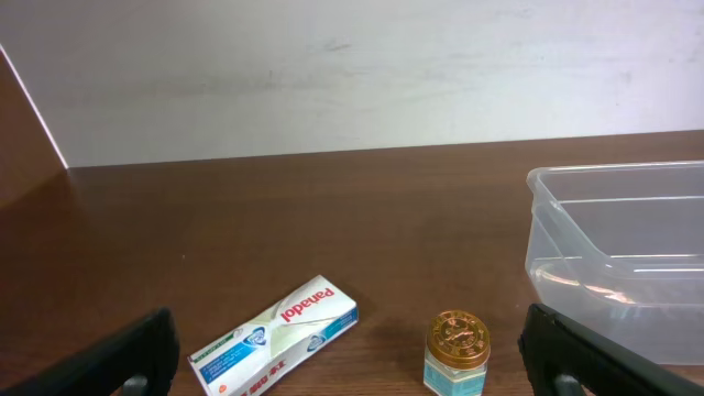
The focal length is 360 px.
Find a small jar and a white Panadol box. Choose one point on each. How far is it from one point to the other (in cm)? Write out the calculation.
Small jar: at (458, 350), depth ≈ 22.0 cm
White Panadol box: at (255, 353), depth ≈ 24.9 cm
Gap across the image ≈ 13.4 cm
Depth gap = 24.9 − 22.0 = 2.9 cm
Total distance = √(gap across the image² + depth gap²) = √(13.4² + 2.9²) = 13.7 cm
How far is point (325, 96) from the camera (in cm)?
58.4
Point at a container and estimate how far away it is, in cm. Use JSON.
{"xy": [614, 263], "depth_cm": 21.7}
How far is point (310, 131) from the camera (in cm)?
61.6
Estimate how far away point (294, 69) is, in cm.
56.4
